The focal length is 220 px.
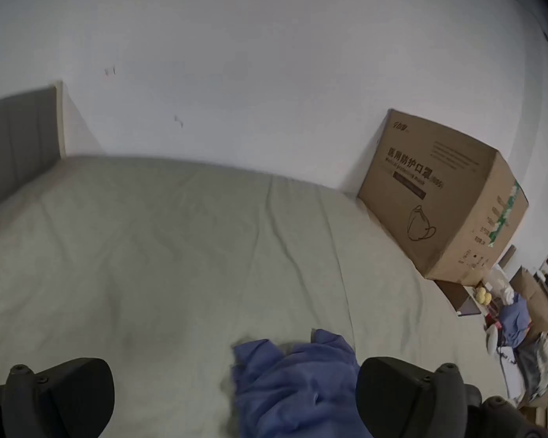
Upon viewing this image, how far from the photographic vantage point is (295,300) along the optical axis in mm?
386

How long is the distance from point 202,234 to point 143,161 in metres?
0.532

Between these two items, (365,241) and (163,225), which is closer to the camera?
(163,225)

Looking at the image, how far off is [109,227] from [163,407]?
0.388 m

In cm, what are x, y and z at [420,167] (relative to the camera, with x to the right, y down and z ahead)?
(57.4, -21.4, 75.6)

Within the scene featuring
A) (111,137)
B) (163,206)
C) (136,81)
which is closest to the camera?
(163,206)

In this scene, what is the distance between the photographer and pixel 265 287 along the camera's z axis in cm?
39.3

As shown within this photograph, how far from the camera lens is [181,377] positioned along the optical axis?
0.689 ft

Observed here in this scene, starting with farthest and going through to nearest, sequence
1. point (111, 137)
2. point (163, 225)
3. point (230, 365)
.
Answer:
1. point (111, 137)
2. point (163, 225)
3. point (230, 365)

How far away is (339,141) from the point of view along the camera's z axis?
39.13 inches

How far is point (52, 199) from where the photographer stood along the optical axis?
1.353 ft

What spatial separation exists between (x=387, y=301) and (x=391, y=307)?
0.75 inches

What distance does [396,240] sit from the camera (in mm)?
815

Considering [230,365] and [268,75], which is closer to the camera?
[230,365]

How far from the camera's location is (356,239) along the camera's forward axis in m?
0.681

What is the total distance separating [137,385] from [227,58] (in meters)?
1.000

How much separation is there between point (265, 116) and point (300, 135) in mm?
173

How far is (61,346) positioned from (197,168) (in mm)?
744

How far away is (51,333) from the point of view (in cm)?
17.0

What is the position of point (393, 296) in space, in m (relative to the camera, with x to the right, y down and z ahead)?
(0.306, 0.180, 0.493)

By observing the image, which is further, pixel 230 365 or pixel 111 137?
pixel 111 137

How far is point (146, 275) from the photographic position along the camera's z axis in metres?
0.326

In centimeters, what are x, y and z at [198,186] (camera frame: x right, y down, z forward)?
(-23.6, -10.9, 67.9)
